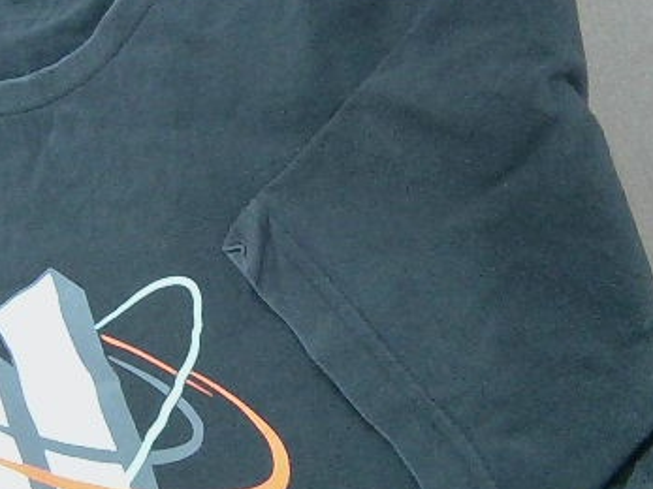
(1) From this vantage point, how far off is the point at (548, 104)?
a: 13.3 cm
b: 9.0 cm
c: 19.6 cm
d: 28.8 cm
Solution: d: 28.8 cm
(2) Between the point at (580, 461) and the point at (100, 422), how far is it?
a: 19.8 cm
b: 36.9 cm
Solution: a: 19.8 cm
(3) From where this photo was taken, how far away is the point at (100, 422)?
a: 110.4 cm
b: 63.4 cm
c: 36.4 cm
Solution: c: 36.4 cm
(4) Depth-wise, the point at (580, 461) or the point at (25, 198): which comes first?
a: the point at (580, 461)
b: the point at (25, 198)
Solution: a: the point at (580, 461)
